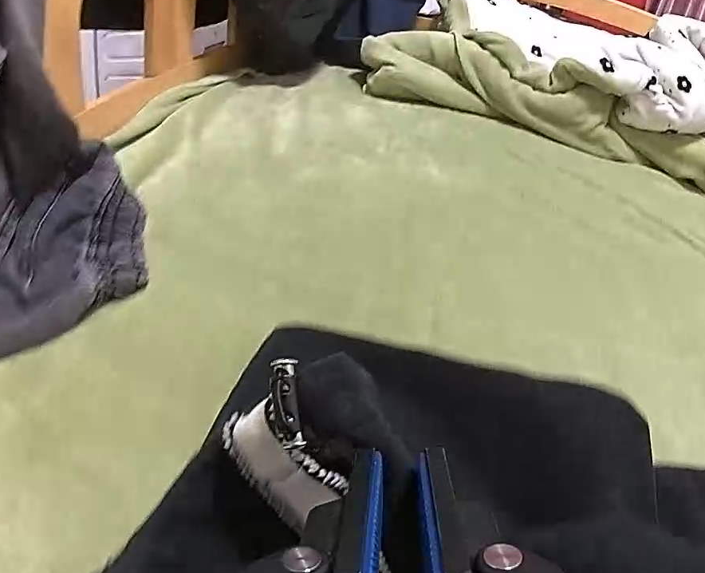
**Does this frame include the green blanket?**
yes

